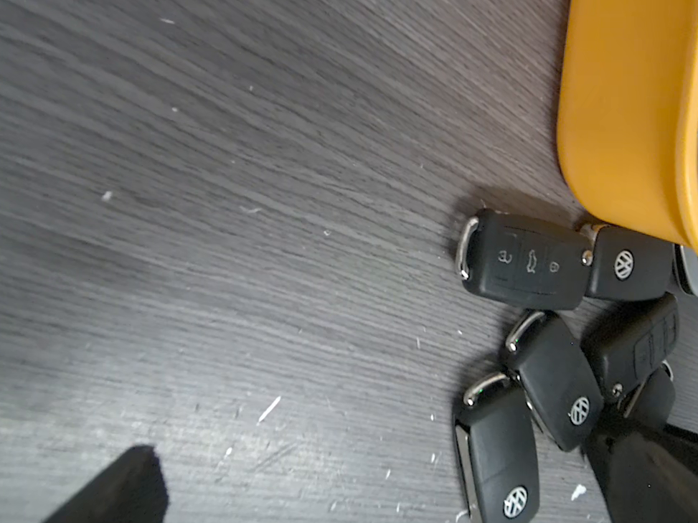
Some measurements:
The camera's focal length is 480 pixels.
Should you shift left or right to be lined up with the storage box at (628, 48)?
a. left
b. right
b
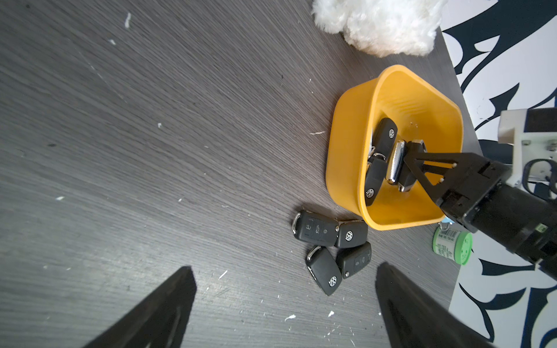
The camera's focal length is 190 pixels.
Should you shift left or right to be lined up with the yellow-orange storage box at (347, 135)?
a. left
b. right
b
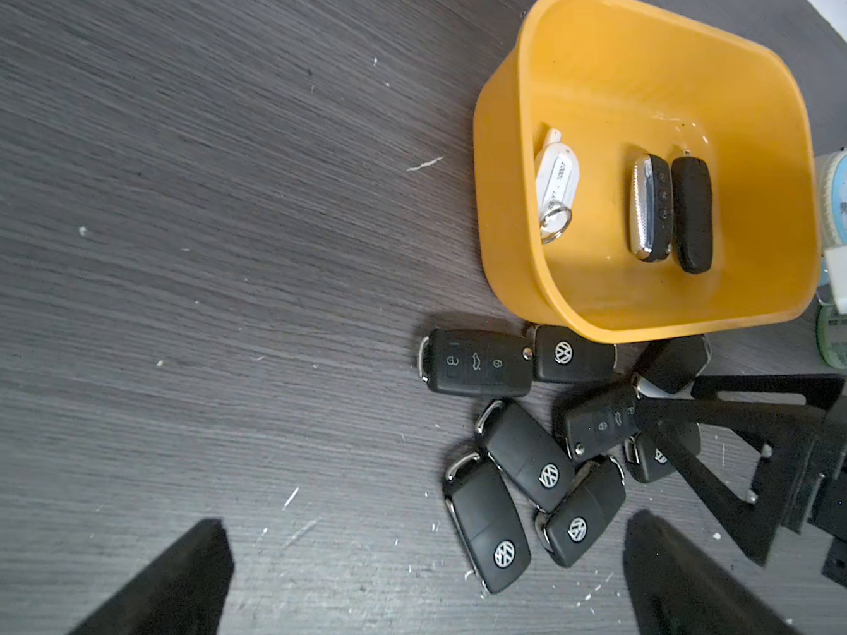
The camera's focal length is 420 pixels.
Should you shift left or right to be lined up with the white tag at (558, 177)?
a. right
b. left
a
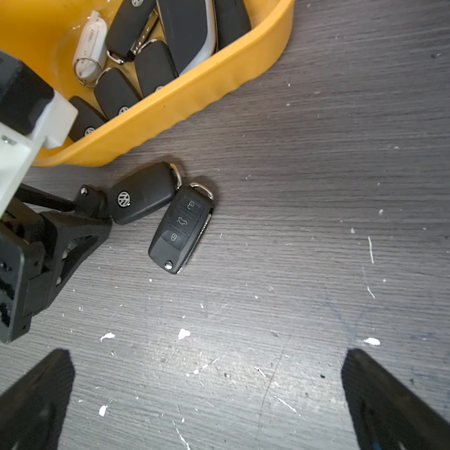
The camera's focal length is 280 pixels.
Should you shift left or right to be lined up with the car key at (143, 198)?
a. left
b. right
a
